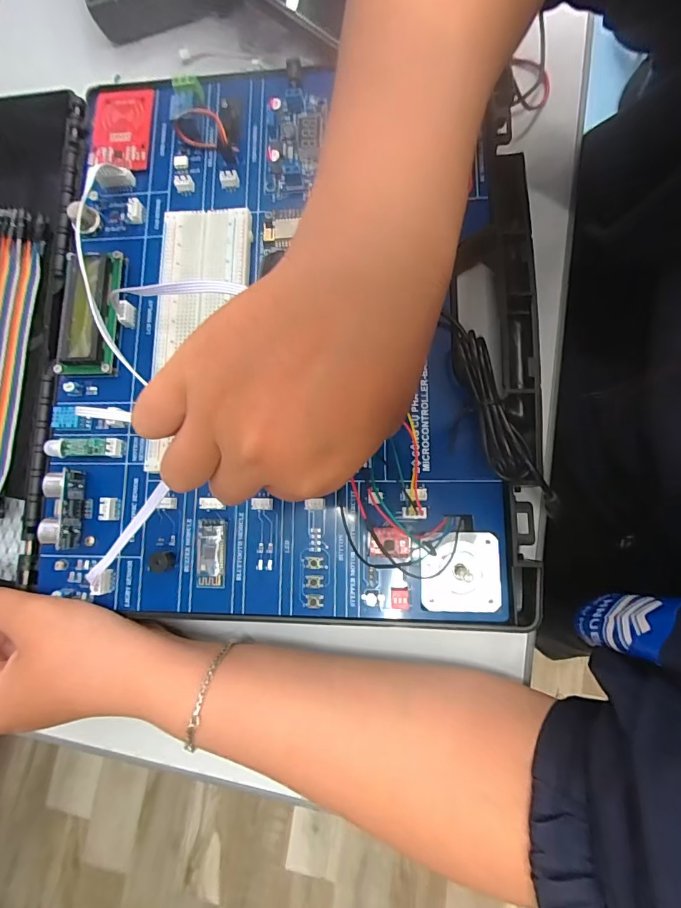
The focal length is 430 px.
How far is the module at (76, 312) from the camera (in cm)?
26.6
